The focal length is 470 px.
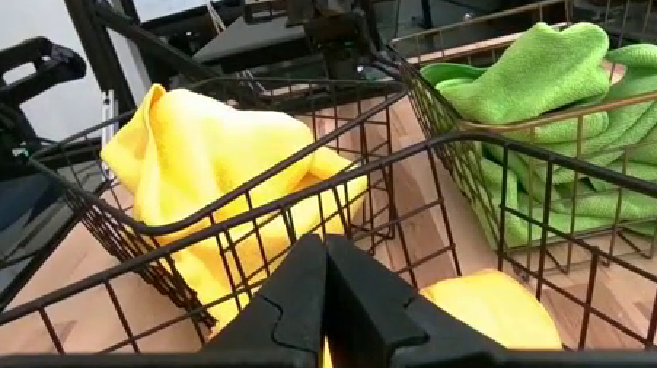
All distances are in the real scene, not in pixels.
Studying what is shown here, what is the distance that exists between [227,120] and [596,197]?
0.889 feet

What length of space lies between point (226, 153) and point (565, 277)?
24.5 centimetres

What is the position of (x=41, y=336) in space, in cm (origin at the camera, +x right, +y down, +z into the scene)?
(-24.2, 12.9, 37.6)

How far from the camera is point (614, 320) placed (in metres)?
0.29

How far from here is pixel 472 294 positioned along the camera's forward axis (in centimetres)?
21.7

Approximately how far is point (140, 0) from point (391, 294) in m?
3.73

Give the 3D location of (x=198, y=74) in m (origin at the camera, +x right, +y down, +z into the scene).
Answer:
(-0.206, -0.173, 0.730)

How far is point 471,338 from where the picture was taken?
64mm

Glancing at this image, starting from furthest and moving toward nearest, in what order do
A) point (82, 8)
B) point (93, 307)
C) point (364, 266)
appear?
1. point (82, 8)
2. point (93, 307)
3. point (364, 266)

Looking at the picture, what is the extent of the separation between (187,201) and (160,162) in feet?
0.11

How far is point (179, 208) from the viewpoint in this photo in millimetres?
307

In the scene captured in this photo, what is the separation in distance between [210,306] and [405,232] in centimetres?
18.1

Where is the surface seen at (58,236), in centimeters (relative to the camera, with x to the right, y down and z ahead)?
(-32.6, 6.4, 54.1)

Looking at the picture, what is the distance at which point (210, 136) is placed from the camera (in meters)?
0.33

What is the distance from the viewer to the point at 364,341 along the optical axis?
0.240 ft

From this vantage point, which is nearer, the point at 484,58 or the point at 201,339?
the point at 201,339

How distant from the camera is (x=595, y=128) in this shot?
13.34 inches

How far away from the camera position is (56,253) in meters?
0.51

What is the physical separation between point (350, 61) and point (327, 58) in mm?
36

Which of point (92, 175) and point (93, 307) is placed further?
point (92, 175)

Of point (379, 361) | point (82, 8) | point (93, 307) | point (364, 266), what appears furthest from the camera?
point (82, 8)

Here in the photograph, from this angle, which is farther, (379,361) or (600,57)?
(600,57)

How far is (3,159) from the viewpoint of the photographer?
742mm
